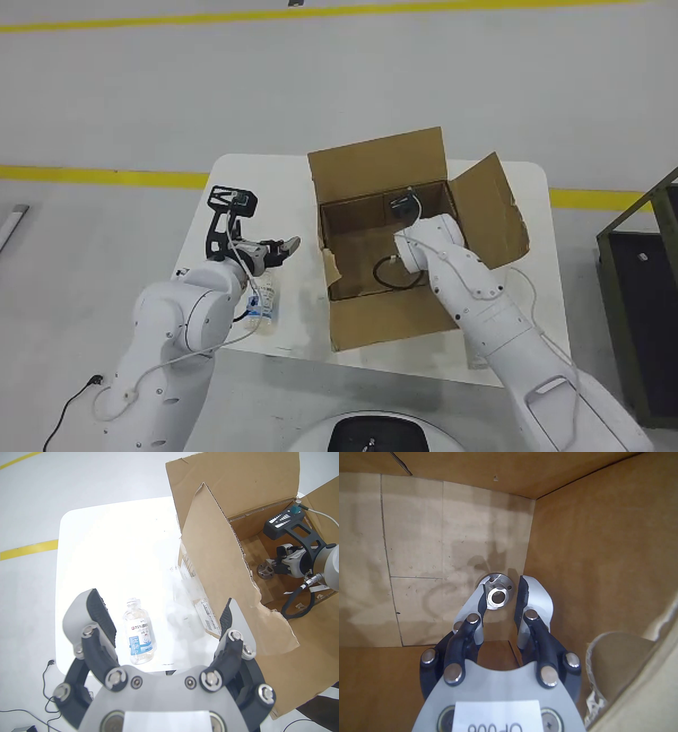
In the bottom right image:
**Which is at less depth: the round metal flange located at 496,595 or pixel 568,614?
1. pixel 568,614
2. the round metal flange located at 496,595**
1

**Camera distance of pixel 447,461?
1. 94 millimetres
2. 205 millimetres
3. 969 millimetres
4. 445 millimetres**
1

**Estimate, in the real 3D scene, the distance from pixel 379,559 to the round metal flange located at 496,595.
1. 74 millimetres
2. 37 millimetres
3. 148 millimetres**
3

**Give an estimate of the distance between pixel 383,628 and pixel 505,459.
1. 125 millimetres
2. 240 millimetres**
2

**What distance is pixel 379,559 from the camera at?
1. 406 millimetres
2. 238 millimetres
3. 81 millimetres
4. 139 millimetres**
4

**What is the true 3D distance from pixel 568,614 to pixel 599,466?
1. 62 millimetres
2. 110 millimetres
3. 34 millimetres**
2

